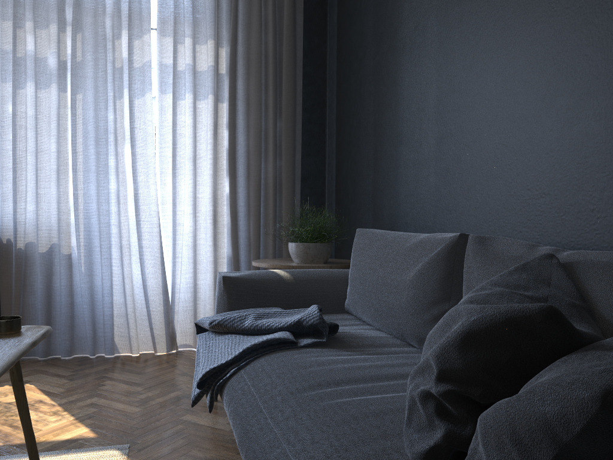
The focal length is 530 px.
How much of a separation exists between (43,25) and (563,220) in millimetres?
3005

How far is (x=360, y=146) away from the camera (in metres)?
3.18

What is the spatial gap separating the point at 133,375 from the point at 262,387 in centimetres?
164

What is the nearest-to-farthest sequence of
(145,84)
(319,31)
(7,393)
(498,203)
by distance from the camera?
(498,203)
(7,393)
(145,84)
(319,31)

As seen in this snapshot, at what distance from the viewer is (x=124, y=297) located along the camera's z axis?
10.6ft

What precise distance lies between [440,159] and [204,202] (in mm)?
1664

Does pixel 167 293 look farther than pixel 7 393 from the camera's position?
Yes

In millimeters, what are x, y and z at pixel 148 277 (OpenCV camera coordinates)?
(-968, 240, 3257)

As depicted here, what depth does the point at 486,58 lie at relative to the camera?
195 centimetres

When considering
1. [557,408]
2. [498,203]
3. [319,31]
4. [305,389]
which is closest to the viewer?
[557,408]

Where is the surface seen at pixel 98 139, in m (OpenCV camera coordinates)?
(-1.25, -0.59, 3.19)

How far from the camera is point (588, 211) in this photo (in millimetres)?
1485

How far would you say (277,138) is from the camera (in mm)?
3544

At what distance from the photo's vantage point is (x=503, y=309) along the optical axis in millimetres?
762

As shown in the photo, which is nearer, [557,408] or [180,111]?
[557,408]

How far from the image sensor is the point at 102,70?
318 centimetres

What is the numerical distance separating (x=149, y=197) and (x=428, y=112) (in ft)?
5.89

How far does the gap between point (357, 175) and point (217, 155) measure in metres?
0.91

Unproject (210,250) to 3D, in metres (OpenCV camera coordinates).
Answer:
(-0.62, 0.08, 3.44)

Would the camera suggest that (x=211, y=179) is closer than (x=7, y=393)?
No

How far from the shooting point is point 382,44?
9.38ft

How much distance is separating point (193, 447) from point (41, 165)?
2038mm

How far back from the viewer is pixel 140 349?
3.31 metres
